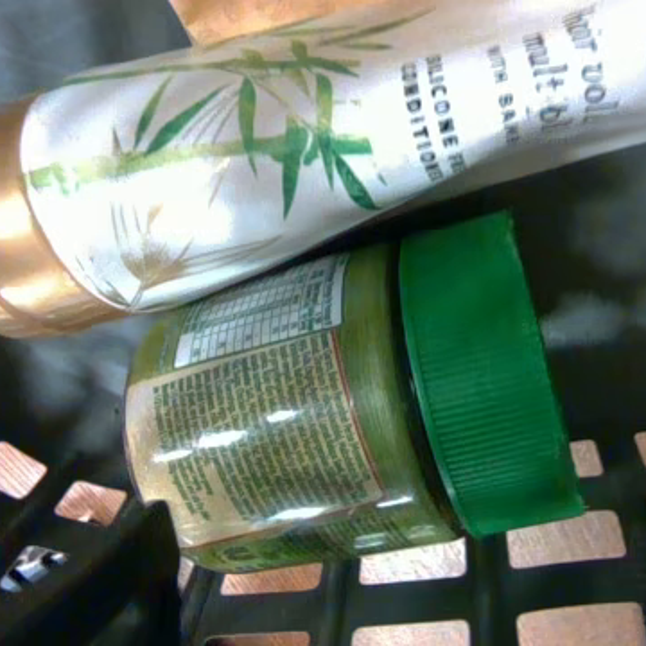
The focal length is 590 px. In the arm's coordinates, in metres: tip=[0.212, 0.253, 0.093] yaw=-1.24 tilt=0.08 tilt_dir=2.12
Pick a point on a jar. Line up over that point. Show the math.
Jar: at (345, 433)
Going straight down, the gripper lands at: (406, 499)
Offset right in the picture ~ -0.011 m
Offset up in the picture ~ 0.011 m
Picture right, in the arm's axes = (cos(yaw), sin(yaw)) = (cos(-1.24), sin(-1.24)) = (0.325, -0.946)
Picture up, in the arm's axes = (-sin(yaw), cos(yaw)) = (0.946, 0.325)
Move = offset right * picture right + offset up * picture up = -0.011 * (0.325, -0.946) + 0.011 * (0.946, 0.325) = (0.007, 0.014) m
New position = tip + move = (0.212, 0.253) + (0.007, 0.014) = (0.219, 0.267) m
Length of the move = sqrt(0.007**2 + 0.014**2) = 0.016 m
Already lined up (within 0.02 m)? 0.016 < 0.02, so yes
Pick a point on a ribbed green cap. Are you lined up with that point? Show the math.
Ribbed green cap: at (492, 420)
Going straight down, the gripper lands at: (406, 499)
Offset right in the picture ~ 0.015 m
Offset up in the picture ~ 0.015 m
Picture right, in the arm's axes = (cos(yaw), sin(yaw)) = (cos(-1.24), sin(-1.24)) = (0.325, -0.946)
Picture up, in the arm's axes = (-sin(yaw), cos(yaw)) = (0.946, 0.325)
Move = offset right * picture right + offset up * picture up = 0.015 * (0.325, -0.946) + 0.015 * (0.946, 0.325) = (0.019, -0.009) m
New position = tip + move = (0.212, 0.253) + (0.019, -0.009) = (0.231, 0.244) m
Length of the move = sqrt(0.019**2 + (-0.009)**2) = 0.021 m
Lined up (within 0.02 m)? 0.021 >= 0.02, so no
